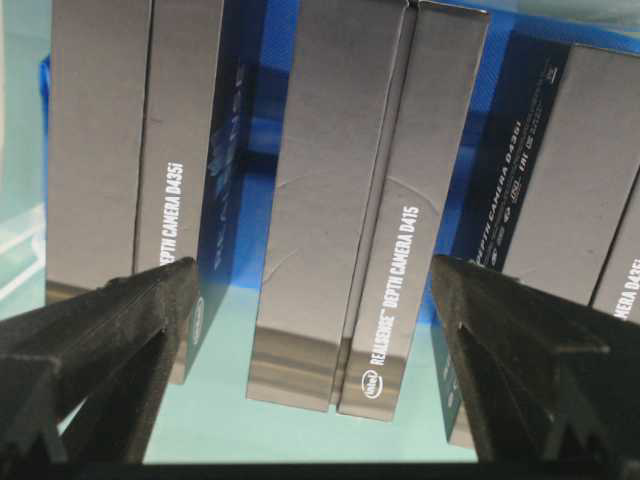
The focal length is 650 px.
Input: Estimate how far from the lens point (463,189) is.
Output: approx. 28.5 centimeters
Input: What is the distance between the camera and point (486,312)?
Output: approx. 12.3 centimeters
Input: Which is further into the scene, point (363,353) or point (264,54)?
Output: point (264,54)
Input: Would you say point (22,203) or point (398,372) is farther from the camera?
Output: point (22,203)
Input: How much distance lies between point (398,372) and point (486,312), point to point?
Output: approx. 10.0 centimeters
